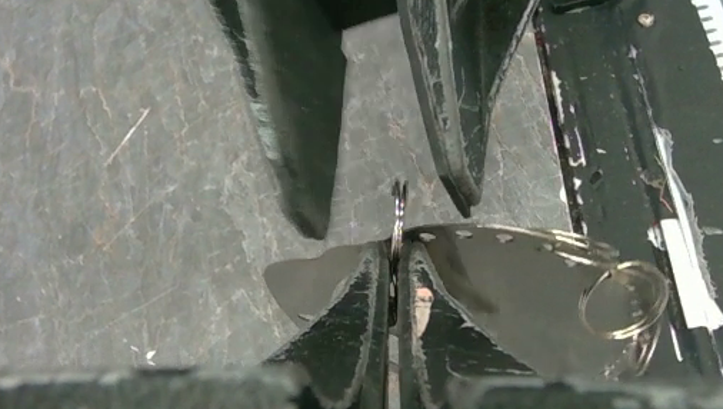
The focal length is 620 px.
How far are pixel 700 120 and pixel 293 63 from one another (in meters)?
0.353

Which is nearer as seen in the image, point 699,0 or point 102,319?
point 699,0

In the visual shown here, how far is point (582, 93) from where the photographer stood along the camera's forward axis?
440mm

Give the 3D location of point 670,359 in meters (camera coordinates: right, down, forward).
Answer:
(0.181, 0.091, 0.353)

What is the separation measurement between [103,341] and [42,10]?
1.460ft

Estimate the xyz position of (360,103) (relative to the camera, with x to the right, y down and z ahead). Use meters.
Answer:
(0.000, -0.084, 0.512)

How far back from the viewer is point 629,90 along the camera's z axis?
16.76 inches

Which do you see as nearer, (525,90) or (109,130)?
(525,90)

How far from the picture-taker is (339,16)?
6.98 inches

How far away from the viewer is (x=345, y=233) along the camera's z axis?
47.1 cm

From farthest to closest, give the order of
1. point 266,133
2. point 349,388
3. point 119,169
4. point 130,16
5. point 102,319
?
point 130,16, point 119,169, point 102,319, point 266,133, point 349,388

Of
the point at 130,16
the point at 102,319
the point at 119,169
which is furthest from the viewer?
the point at 130,16

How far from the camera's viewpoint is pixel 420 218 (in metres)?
0.451

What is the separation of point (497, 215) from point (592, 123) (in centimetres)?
9.4

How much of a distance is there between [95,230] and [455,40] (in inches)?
20.35

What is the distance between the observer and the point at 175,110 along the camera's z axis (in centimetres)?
59.3

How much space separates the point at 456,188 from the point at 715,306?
0.307 m

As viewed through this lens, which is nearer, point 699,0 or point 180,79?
point 699,0

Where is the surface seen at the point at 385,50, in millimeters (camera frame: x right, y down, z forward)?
(21, -132, 525)

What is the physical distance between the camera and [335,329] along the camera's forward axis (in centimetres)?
9.4

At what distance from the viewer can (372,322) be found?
97 millimetres

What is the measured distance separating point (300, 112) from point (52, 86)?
0.634m

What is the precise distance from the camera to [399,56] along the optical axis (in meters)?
0.516
